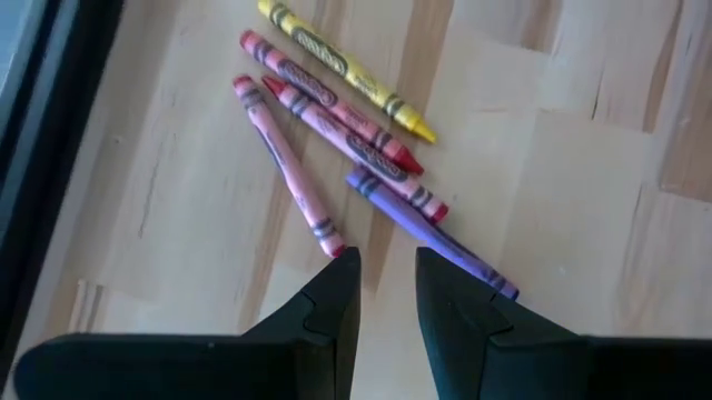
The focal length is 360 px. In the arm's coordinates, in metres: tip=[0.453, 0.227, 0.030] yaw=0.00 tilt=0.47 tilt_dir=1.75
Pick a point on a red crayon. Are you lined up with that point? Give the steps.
Red crayon: at (256, 45)
Where the gripper would land: (392, 260)
Error right in the image ~ -0.054 m
Error up in the image ~ 0.088 m
Image right, in the arm's axes = (cos(yaw), sin(yaw)) = (cos(0.00), sin(0.00)) = (1.000, 0.000)
Image up, in the arm's axes = (-sin(yaw), cos(yaw)) = (0.000, 1.000)
Move = error right * image right + error up * image up = -0.054 * (1.000, 0.000) + 0.088 * (0.000, 1.000) = (-0.054, 0.088) m
Target = tip + move = (0.453, 0.227) + (-0.054, 0.088) = (0.399, 0.315) m
Distance to move = sqrt((-0.054)**2 + 0.088**2) = 0.103 m
Lined up (within 0.02 m)? 0.103 >= 0.02, so no
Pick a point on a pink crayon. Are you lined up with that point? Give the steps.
Pink crayon: at (305, 109)
Where the gripper would land: (392, 260)
Error right in the image ~ -0.034 m
Error up in the image ~ 0.061 m
Image right, in the arm's axes = (cos(yaw), sin(yaw)) = (cos(0.00), sin(0.00)) = (1.000, 0.000)
Image up, in the arm's axes = (-sin(yaw), cos(yaw)) = (0.000, 1.000)
Move = error right * image right + error up * image up = -0.034 * (1.000, 0.000) + 0.061 * (0.000, 1.000) = (-0.034, 0.061) m
Target = tip + move = (0.453, 0.227) + (-0.034, 0.061) = (0.419, 0.288) m
Distance to move = sqrt((-0.034)**2 + 0.061**2) = 0.070 m
Lined up (within 0.02 m)? 0.070 >= 0.02, so no
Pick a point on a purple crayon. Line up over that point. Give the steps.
Purple crayon: at (362, 179)
Where the gripper would land: (392, 260)
Error right in the image ~ -0.012 m
Error up in the image ~ 0.032 m
Image right, in the arm's axes = (cos(yaw), sin(yaw)) = (cos(0.00), sin(0.00)) = (1.000, 0.000)
Image up, in the arm's axes = (-sin(yaw), cos(yaw)) = (0.000, 1.000)
Move = error right * image right + error up * image up = -0.012 * (1.000, 0.000) + 0.032 * (0.000, 1.000) = (-0.012, 0.032) m
Target = tip + move = (0.453, 0.227) + (-0.012, 0.032) = (0.441, 0.259) m
Distance to move = sqrt((-0.012)**2 + 0.032**2) = 0.034 m
Lined up to begin with (within 0.02 m)? 0.034 >= 0.02, so no
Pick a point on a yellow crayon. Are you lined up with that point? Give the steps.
Yellow crayon: at (342, 65)
Where the gripper would land: (392, 260)
Error right in the image ~ -0.019 m
Error up in the image ~ 0.079 m
Image right, in the arm's axes = (cos(yaw), sin(yaw)) = (cos(0.00), sin(0.00)) = (1.000, 0.000)
Image up, in the arm's axes = (-sin(yaw), cos(yaw)) = (0.000, 1.000)
Move = error right * image right + error up * image up = -0.019 * (1.000, 0.000) + 0.079 * (0.000, 1.000) = (-0.019, 0.079) m
Target = tip + move = (0.453, 0.227) + (-0.019, 0.079) = (0.434, 0.306) m
Distance to move = sqrt((-0.019)**2 + 0.079**2) = 0.081 m
Lined up (within 0.02 m)? 0.081 >= 0.02, so no
